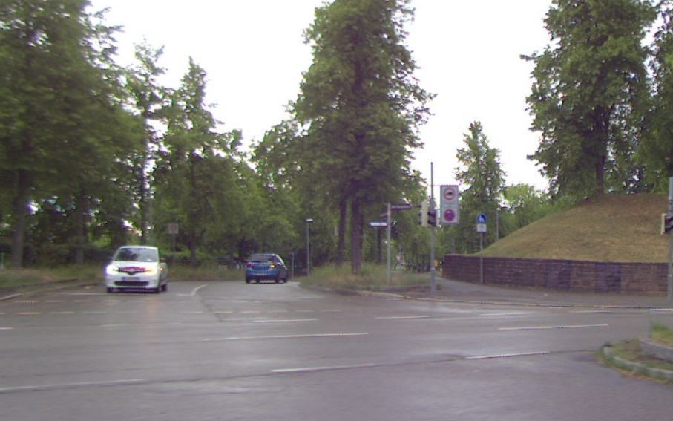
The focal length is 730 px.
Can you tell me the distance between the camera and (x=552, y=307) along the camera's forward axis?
19678 mm

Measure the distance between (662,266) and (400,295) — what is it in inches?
420

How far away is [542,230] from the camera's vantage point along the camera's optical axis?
32594 mm

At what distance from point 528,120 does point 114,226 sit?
2632 centimetres

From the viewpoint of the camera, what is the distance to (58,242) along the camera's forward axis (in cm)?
4176

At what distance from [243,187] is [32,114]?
3100cm

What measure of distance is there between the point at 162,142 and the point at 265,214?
16703 millimetres

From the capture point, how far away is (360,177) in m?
28.8

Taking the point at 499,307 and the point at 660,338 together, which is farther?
the point at 499,307

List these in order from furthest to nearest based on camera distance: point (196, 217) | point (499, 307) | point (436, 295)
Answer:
point (196, 217)
point (436, 295)
point (499, 307)

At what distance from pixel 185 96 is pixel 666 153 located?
28.7 meters

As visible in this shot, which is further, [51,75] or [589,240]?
[589,240]

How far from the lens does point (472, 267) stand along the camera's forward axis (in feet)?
100

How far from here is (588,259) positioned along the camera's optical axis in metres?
27.0

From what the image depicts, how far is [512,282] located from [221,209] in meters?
24.2

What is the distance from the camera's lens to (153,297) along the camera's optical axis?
20508 millimetres

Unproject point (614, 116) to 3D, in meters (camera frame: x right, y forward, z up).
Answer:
(16.29, 41.76, 5.33)

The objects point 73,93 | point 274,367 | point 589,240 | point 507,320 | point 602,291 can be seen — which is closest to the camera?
point 274,367

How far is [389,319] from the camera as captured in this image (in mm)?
15045

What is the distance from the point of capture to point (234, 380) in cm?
766

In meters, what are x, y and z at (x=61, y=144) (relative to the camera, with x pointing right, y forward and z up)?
(-8.89, 25.33, 2.02)

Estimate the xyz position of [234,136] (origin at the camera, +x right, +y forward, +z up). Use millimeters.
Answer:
(-7217, 55037, 5121)

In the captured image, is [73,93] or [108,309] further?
[73,93]
